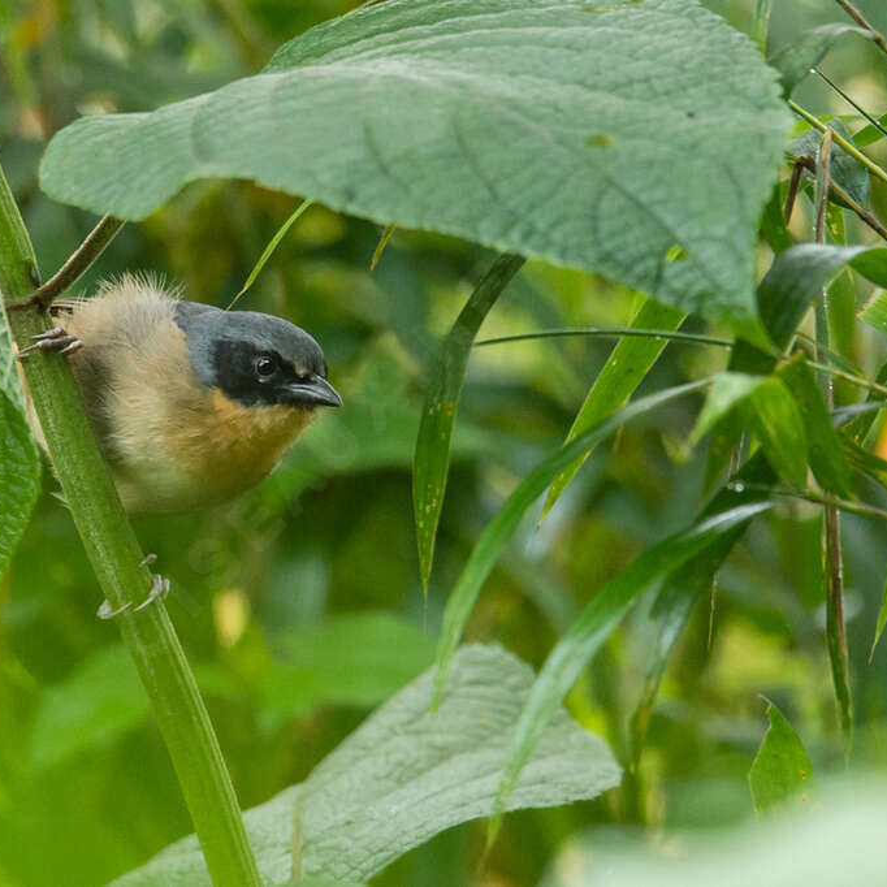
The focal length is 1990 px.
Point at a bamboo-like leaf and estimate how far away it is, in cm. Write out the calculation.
Pixel: (448, 406)
Opposite edges: (424, 596), (498, 258)
Apparent span = sqrt((498 - 424)**2 + (596 - 258)**2) = 346 px
True span ~ 7.0 cm
Depth = focal length * true span / apparent span = 1990 * 7.0 / 346 = 40.3 cm
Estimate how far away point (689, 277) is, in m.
0.321
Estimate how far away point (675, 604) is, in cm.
38.5
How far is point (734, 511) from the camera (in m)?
0.379
